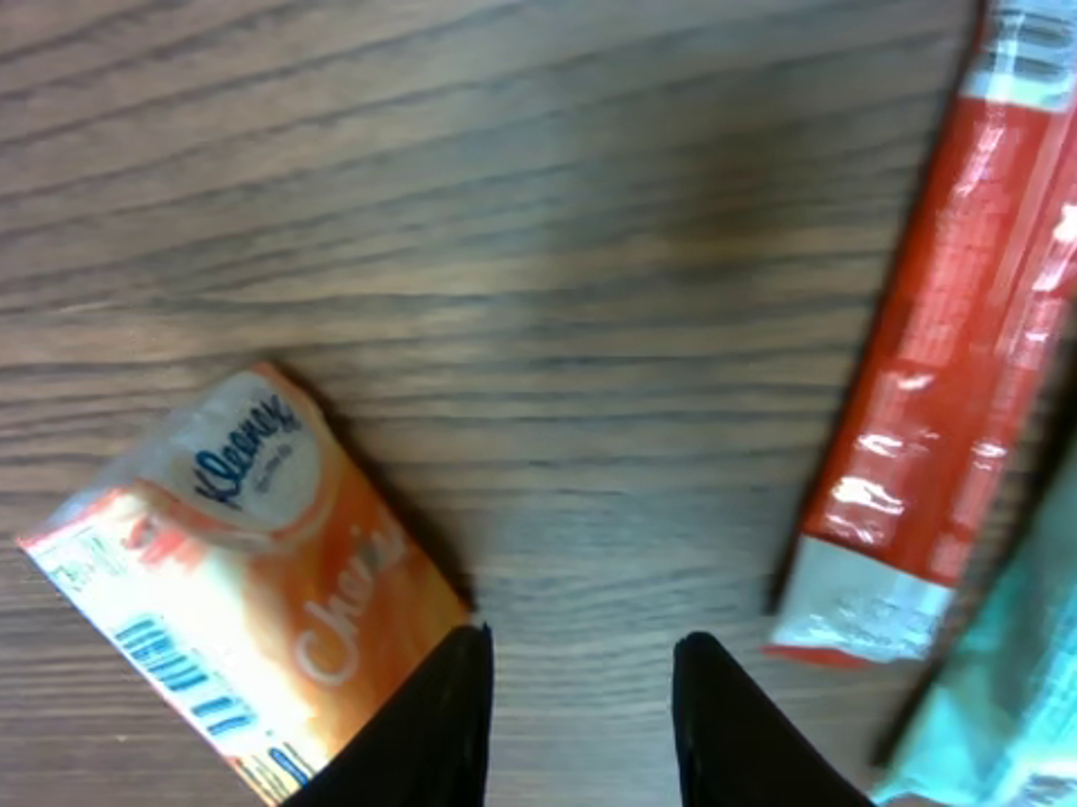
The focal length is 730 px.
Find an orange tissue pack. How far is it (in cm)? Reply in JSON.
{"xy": [245, 588], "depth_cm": 11.1}
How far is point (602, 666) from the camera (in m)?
0.17
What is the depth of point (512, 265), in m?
0.14
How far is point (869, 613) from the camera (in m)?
0.15
